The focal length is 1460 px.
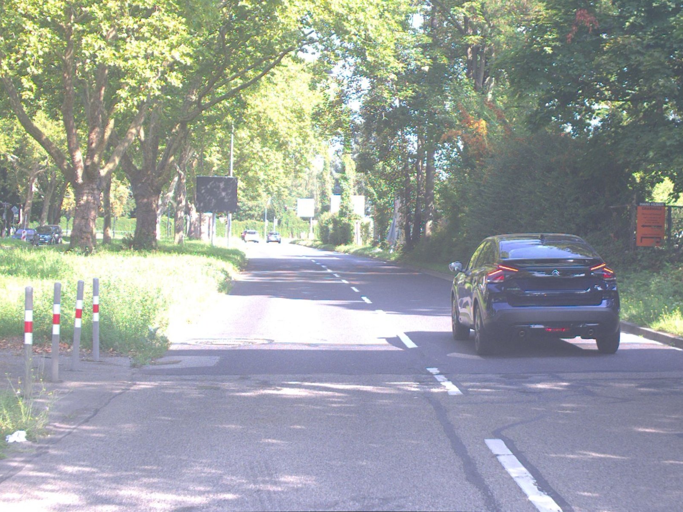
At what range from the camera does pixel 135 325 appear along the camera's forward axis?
1911 centimetres

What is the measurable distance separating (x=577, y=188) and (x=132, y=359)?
16.5m

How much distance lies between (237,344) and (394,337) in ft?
8.43

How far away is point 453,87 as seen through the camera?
175ft

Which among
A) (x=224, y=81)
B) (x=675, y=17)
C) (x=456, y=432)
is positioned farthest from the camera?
(x=224, y=81)

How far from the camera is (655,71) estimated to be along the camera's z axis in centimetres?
2780

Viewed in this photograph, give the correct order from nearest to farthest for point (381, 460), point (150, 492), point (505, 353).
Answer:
point (150, 492) < point (381, 460) < point (505, 353)

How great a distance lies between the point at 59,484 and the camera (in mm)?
8761

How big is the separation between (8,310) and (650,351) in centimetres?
853

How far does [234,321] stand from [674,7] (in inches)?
406

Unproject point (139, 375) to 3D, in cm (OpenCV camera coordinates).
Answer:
(-218, 128, 1580)

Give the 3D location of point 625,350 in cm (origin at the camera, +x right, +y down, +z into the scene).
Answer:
(344, 113, 1771)

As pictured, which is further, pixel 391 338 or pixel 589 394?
pixel 391 338

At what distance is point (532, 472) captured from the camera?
9271 millimetres

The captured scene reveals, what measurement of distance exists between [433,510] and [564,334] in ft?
30.1

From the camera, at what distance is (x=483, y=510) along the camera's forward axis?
8.04 metres

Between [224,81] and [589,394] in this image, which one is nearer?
[589,394]

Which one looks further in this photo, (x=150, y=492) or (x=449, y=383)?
(x=449, y=383)

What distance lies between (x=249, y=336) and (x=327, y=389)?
7.44m

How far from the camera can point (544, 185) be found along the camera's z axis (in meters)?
35.4

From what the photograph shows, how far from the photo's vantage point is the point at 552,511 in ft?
26.3

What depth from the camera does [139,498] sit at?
844 centimetres

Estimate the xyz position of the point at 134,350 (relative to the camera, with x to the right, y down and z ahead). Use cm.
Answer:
(-263, 119, 1857)
